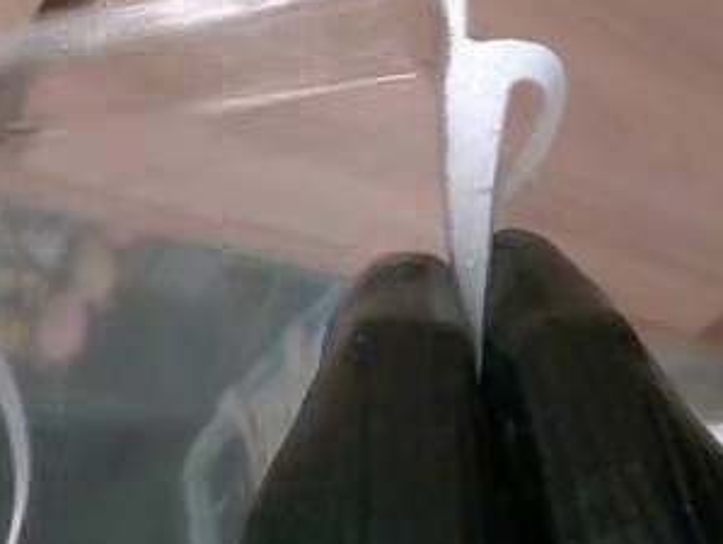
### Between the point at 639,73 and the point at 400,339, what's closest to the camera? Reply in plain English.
The point at 400,339, I think.

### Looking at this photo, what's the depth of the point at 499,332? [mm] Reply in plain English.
The depth is 75 mm.

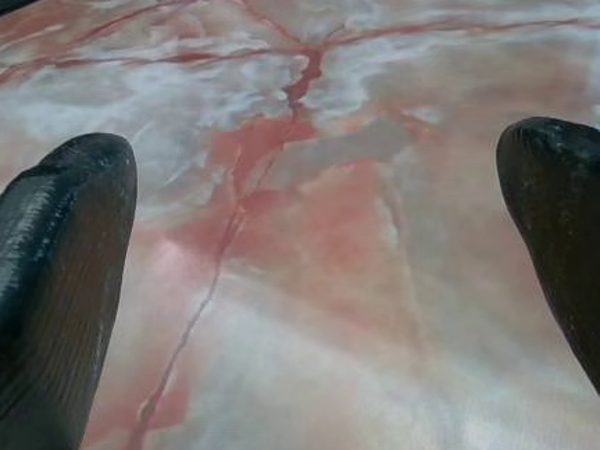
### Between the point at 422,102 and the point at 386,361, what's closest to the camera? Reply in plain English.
The point at 386,361, I think.

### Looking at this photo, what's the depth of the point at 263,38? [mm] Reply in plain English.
The depth is 443 mm.

